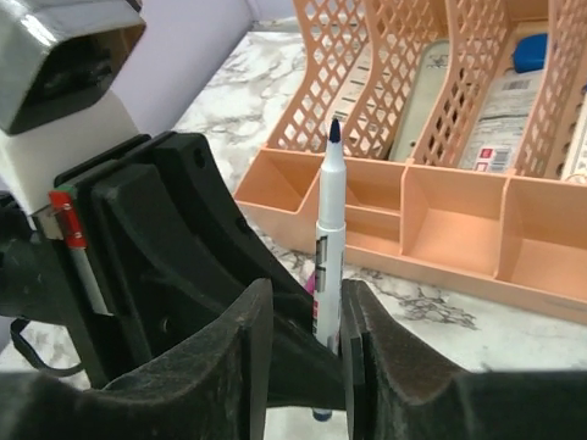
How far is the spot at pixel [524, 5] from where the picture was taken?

Maybe 47.8 cm.

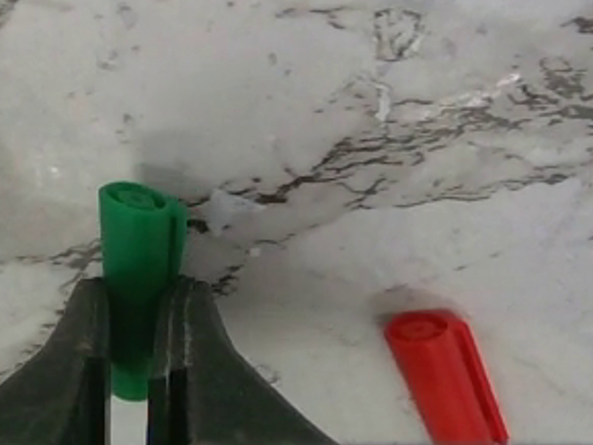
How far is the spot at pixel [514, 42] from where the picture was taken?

Maybe 13.4 cm.

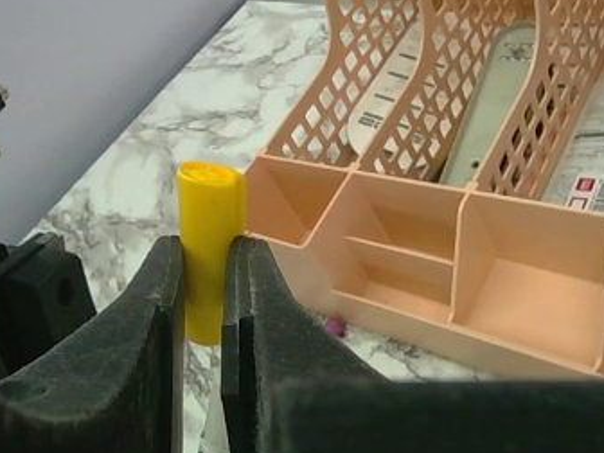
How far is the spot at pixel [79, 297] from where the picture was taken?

Maybe 20.7 cm.

